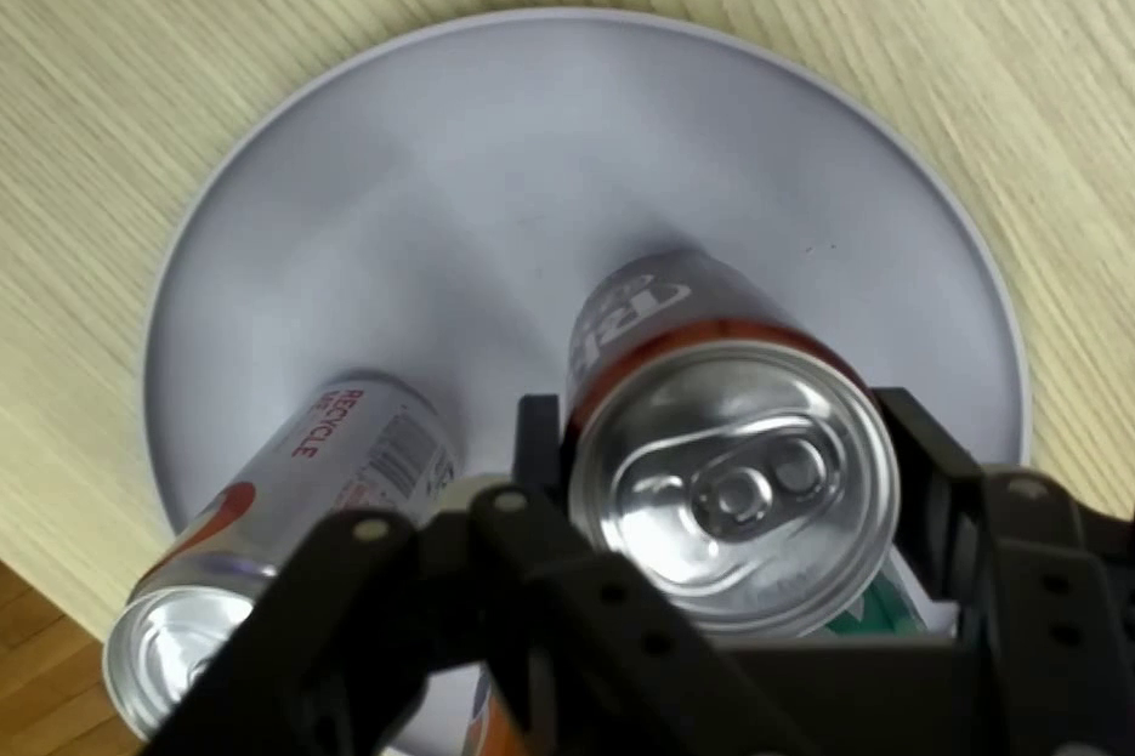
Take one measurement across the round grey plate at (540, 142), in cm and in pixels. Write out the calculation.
Actual size ≈ 22.4 cm
Edge pixels: (161, 283), (968, 220)
Apparent size = √((968 - 161)² + (283 - 220)²) = 809 px
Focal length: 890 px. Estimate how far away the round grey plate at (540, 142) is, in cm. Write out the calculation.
Distance from the camera = focal length × actual size / apparent size = 890 × 22.4 / 809 = 24.6 cm
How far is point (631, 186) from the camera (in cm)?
24.5
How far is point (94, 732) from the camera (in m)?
1.37
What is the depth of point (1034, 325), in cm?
25.4
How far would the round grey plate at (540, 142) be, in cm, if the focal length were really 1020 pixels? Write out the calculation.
Distance from the camera = focal length × actual size / apparent size = 1020 × 22.4 / 809 = 28.2 cm
